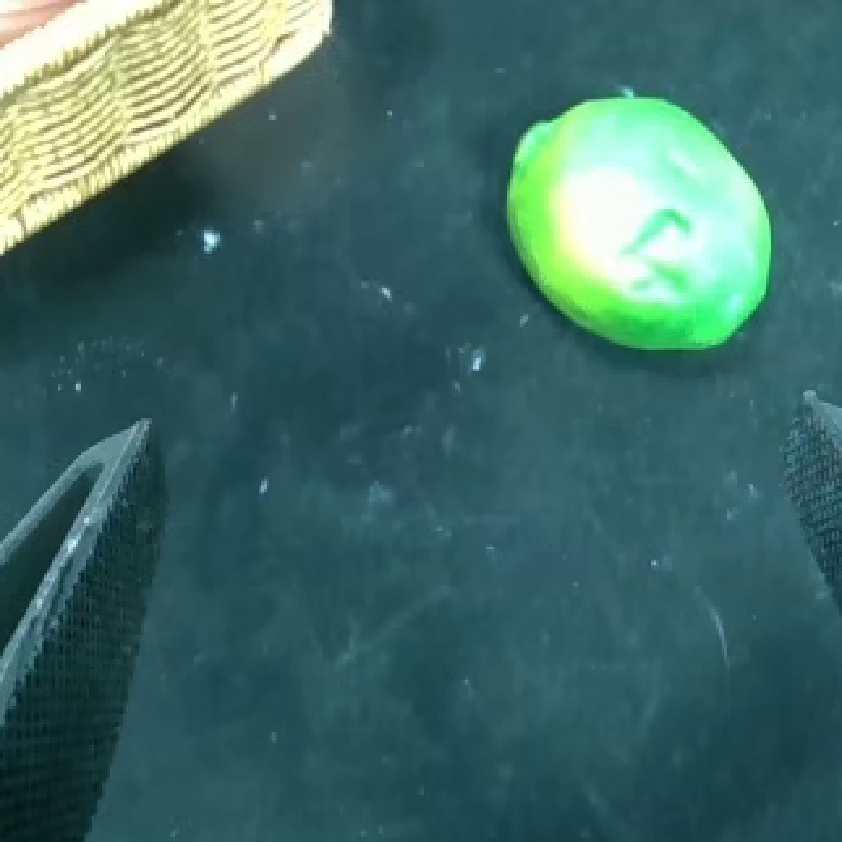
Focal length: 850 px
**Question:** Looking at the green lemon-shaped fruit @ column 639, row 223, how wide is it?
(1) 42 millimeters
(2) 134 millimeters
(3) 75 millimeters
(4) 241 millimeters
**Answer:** (3)

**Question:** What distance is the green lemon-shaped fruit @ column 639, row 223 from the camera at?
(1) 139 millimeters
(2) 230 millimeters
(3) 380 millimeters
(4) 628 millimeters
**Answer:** (2)

